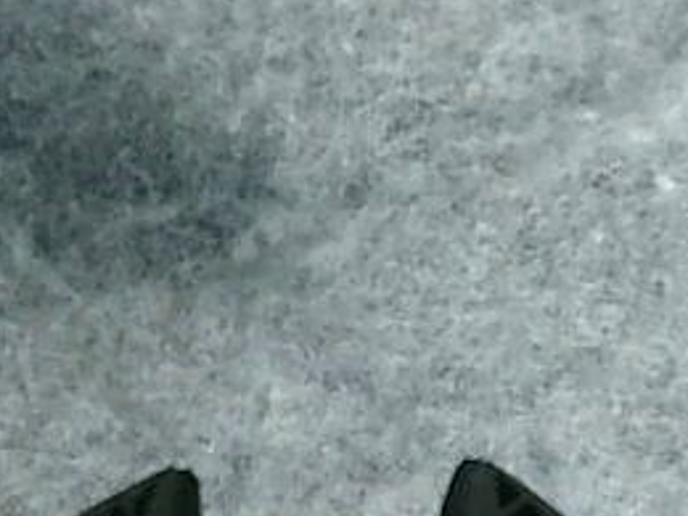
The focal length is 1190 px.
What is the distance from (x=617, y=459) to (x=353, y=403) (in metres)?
0.037

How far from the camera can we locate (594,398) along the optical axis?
0.161 m

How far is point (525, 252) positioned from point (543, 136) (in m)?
0.016

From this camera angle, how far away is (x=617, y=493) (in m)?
0.162

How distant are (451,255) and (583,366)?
0.023 m

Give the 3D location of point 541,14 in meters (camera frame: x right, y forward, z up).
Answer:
(0.026, 0.157, 0.032)

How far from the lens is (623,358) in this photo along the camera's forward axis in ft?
0.526

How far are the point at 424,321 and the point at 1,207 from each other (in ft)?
0.195

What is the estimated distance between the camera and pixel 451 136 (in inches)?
6.25

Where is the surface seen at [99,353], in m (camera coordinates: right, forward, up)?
(-0.034, 0.164, -0.013)

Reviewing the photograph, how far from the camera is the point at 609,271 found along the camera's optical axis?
15.9 centimetres

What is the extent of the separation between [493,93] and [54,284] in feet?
0.212

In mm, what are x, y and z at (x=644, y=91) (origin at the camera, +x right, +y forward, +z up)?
(39, 157, 22)

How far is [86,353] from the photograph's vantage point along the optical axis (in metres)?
0.164

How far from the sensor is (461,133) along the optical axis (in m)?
0.159

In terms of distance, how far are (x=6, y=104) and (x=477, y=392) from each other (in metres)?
0.075

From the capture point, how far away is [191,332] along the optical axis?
16.3cm

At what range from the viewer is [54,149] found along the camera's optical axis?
0.162m
